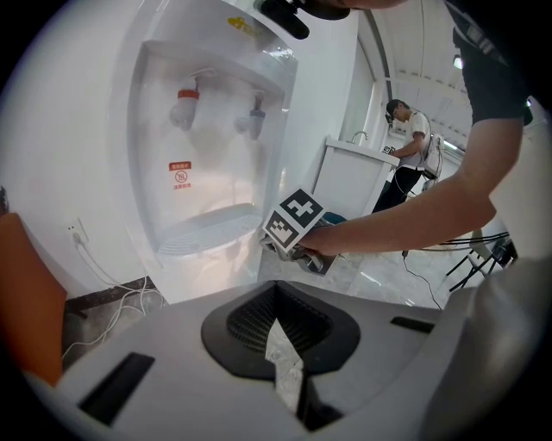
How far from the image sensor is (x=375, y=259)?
39.21 inches

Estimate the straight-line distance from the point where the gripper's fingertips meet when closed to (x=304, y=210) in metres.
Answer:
0.11

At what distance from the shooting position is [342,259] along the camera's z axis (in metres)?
0.92

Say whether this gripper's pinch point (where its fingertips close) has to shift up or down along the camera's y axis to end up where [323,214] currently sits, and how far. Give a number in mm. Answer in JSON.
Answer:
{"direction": "up", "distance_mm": 60}

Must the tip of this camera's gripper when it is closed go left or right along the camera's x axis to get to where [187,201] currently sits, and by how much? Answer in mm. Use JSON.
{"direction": "left", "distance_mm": 156}

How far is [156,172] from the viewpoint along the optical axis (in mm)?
141

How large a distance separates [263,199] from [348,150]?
801mm

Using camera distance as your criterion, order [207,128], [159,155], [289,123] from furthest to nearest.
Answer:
1. [289,123]
2. [207,128]
3. [159,155]

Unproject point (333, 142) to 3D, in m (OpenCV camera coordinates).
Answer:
(0.412, -0.536, 0.800)

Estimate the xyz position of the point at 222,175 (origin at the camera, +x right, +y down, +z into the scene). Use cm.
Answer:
(-9.8, -8.0, 22.7)

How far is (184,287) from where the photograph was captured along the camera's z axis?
0.762ft

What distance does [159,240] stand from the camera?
0.571ft

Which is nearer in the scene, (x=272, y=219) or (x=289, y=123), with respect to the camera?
(x=272, y=219)

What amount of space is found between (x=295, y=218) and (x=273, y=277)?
0.61 meters

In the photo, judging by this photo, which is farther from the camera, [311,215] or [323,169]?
[323,169]

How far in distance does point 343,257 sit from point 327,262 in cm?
84.4

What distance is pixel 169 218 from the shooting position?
183 mm

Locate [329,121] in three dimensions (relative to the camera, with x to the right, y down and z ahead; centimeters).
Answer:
(38.3, -68.4, 76.0)

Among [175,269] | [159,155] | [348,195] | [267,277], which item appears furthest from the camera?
[348,195]

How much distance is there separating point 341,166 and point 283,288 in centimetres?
97.6

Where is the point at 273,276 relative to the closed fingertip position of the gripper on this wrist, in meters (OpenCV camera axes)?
(-0.013, 0.276, 0.587)

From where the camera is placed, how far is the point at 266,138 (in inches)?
9.67

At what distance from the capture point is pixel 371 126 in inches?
73.54

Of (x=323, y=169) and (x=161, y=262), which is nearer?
(x=161, y=262)

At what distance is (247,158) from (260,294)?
0.804 feet

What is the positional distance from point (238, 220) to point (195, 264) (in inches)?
5.18

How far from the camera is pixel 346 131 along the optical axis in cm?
98.6
